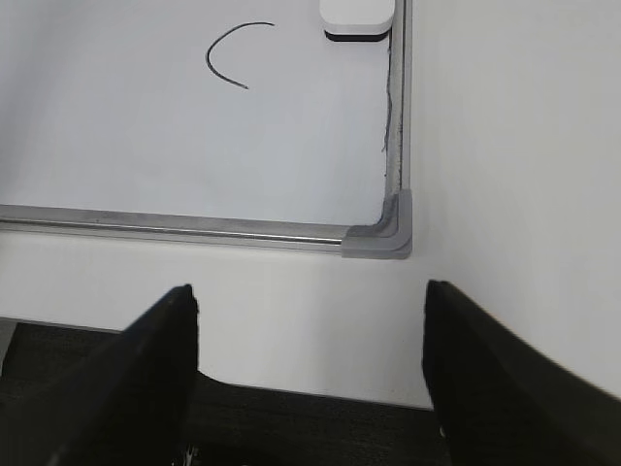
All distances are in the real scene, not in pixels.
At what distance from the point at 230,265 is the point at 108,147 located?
0.138 metres

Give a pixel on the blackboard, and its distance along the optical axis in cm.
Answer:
(381, 239), 30.0 cm

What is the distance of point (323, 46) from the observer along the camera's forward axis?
1.279 ft

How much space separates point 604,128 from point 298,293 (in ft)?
0.803

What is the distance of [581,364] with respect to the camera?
272 mm

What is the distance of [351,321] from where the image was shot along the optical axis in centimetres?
29.0

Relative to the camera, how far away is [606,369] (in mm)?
270

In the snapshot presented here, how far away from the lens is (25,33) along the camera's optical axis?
0.420 metres

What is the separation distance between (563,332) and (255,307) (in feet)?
0.601

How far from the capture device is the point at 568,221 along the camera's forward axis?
0.310 meters

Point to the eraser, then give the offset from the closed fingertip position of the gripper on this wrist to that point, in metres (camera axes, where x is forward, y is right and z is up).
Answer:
(357, 16), offset (0.251, 0.036, 0.179)

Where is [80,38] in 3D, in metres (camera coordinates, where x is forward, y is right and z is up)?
(0.412, -0.200, 0.152)

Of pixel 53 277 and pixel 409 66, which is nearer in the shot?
pixel 53 277

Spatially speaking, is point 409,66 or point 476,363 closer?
point 476,363

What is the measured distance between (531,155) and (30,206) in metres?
0.354

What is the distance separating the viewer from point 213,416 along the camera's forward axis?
0.947ft

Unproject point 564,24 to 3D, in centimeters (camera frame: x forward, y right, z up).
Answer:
(38.5, 20.2, 15.3)

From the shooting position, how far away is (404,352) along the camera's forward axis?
0.280m

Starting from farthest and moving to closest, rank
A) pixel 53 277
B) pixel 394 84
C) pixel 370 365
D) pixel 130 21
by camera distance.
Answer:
pixel 130 21, pixel 394 84, pixel 53 277, pixel 370 365
